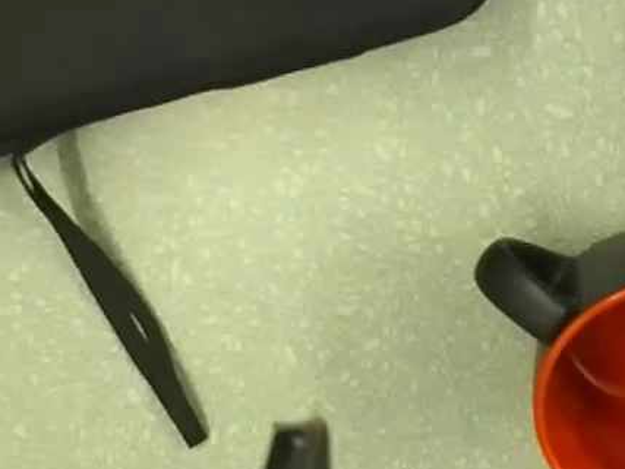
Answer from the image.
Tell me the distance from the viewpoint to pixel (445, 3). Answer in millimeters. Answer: 349
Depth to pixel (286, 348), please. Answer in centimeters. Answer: 44.1
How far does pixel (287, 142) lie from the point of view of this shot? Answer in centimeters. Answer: 41.8
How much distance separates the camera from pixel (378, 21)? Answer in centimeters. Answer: 35.2
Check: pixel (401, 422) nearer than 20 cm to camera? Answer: No
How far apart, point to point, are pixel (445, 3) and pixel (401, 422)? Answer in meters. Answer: 0.178
